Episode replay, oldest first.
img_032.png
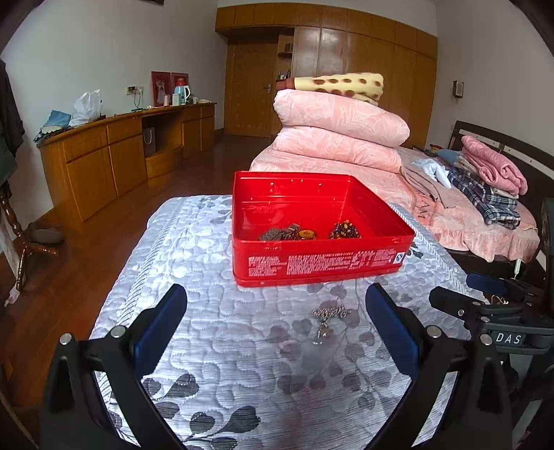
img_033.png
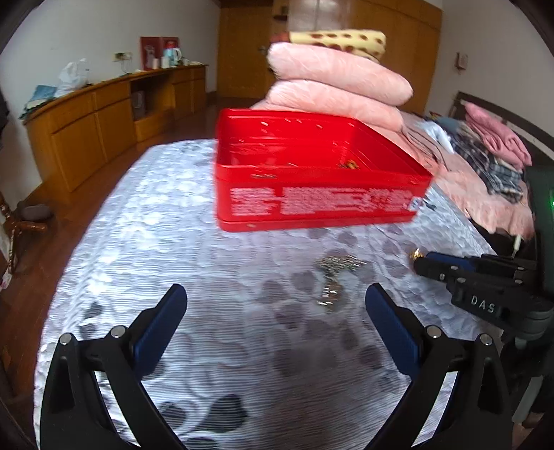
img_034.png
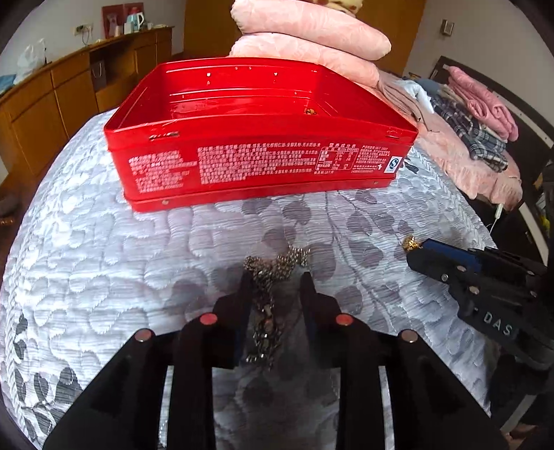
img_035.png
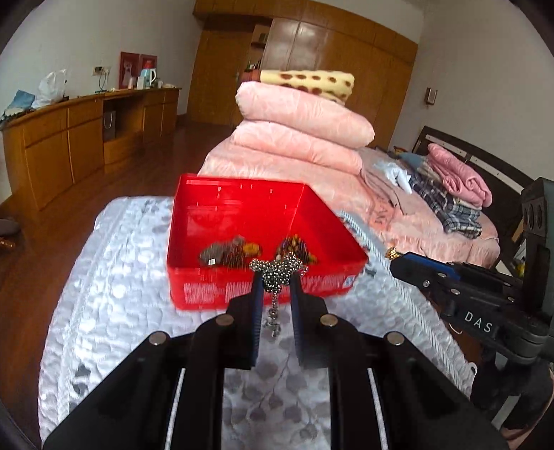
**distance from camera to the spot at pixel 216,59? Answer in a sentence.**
By my estimate, the spot at pixel 216,59 is 115.9 inches from the camera.

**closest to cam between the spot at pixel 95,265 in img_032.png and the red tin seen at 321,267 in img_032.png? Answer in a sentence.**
Between the spot at pixel 95,265 in img_032.png and the red tin seen at 321,267 in img_032.png, the lens is nearest to the red tin seen at 321,267 in img_032.png.

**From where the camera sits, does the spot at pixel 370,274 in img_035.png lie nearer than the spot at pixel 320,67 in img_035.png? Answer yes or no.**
yes

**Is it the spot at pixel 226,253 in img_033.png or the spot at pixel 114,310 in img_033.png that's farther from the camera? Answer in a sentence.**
Of the spot at pixel 226,253 in img_033.png and the spot at pixel 114,310 in img_033.png, the one sitting further away is the spot at pixel 226,253 in img_033.png.

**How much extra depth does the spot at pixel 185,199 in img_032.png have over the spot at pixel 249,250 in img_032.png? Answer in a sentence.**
How much farther the spot at pixel 185,199 in img_032.png is than the spot at pixel 249,250 in img_032.png from the camera: 8.4 inches.

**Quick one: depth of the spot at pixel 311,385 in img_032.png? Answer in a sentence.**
Seen from the camera, the spot at pixel 311,385 in img_032.png lies at a depth of 6.1 inches.

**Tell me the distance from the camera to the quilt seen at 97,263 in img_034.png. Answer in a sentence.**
The quilt seen at 97,263 in img_034.png sits 4.3 inches from the camera.

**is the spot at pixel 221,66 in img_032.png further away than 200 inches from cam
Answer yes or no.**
no

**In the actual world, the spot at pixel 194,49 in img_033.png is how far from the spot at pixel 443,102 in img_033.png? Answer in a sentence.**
The spot at pixel 194,49 in img_033.png and the spot at pixel 443,102 in img_033.png are 144.0 inches apart.

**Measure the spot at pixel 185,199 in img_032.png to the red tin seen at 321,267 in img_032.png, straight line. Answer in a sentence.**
The real-world distance between the spot at pixel 185,199 in img_032.png and the red tin seen at 321,267 in img_032.png is approximately 12.8 inches.

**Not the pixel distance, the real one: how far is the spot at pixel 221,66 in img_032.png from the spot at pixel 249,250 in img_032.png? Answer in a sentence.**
The direct distance between the spot at pixel 221,66 in img_032.png and the spot at pixel 249,250 in img_032.png works out to 167.0 inches.

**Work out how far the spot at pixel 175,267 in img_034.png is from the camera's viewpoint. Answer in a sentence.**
The camera is separated from the spot at pixel 175,267 in img_034.png by 4.7 inches.

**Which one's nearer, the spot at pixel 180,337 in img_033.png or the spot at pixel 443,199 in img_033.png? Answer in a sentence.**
Checking the spot at pixel 180,337 in img_033.png against the spot at pixel 443,199 in img_033.png, the one with less depth is the spot at pixel 180,337 in img_033.png.

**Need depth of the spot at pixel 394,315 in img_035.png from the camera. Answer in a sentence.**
The scene depth at the spot at pixel 394,315 in img_035.png is 10.9 inches.

